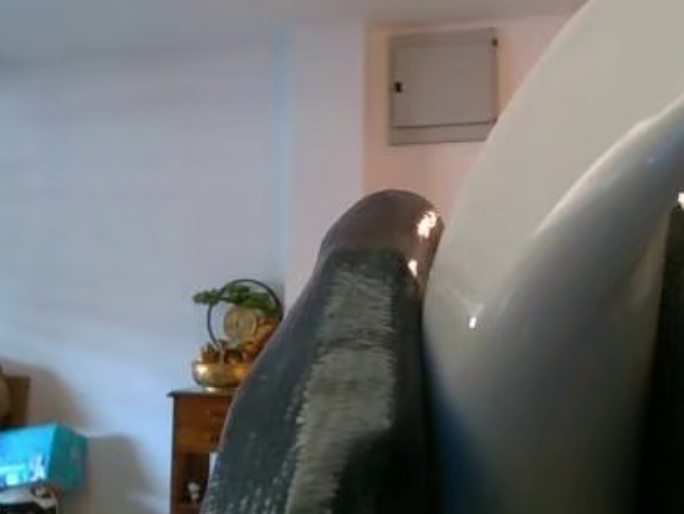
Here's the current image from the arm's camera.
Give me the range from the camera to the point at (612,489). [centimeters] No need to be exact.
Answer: 6 centimeters
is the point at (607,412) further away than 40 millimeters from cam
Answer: Yes
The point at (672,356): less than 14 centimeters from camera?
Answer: Yes
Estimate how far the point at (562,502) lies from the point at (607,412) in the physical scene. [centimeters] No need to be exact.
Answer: 1 centimeter
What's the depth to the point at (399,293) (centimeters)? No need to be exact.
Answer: 7 centimeters
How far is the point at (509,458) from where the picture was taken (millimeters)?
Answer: 60 millimeters
